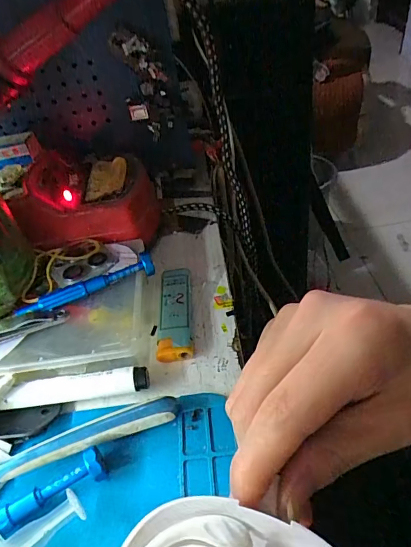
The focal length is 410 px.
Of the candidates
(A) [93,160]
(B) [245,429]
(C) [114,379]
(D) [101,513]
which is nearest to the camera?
(B) [245,429]

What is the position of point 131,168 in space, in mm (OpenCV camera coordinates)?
(-68, -97, 381)

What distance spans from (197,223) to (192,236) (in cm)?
1.7

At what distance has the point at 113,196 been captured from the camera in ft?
1.040

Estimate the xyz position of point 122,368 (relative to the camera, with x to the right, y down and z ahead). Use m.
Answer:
(-0.049, 0.057, 0.243)

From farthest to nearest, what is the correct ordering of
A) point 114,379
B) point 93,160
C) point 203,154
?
point 203,154 → point 93,160 → point 114,379

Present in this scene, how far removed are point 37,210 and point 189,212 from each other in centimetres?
12.8

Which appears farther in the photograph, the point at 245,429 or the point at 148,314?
the point at 148,314

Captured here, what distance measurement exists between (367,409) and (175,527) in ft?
0.284

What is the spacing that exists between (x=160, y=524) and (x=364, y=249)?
5.294ft

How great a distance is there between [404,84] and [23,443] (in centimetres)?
287.2

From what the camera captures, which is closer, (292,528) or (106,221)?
(292,528)

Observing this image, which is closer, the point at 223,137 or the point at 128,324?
the point at 128,324

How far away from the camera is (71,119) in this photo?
349 mm

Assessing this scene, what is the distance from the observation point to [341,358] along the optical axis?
0.154 metres

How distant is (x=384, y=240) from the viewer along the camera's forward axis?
1.640 m

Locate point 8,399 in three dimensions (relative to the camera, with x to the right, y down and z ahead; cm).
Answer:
(-11.4, 7.3, 23.7)

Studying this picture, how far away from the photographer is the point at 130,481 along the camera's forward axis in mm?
210

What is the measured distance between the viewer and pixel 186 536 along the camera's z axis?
141 millimetres

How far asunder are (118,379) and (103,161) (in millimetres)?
192

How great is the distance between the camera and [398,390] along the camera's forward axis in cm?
16.7

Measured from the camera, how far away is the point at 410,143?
256.7cm

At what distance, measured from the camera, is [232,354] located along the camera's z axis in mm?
259
